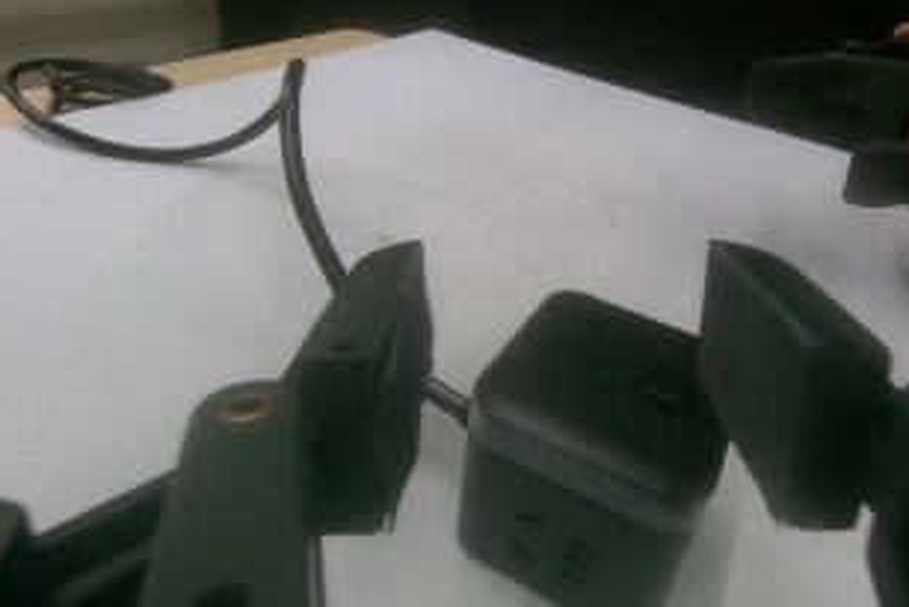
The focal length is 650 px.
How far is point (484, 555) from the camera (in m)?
0.17
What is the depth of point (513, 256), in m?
0.31
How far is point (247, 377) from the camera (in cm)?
22.5
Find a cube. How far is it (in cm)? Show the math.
Position in the image: (593, 436)
Endpoints: (468, 410), (706, 499)
Span in the image = √((706 − 468)² + (499 − 410)²) = 254 px
Real span ≈ 5.7 cm
Distance = focal length × real span / span in the image = 650 × 5.7 / 254 = 14.6 cm
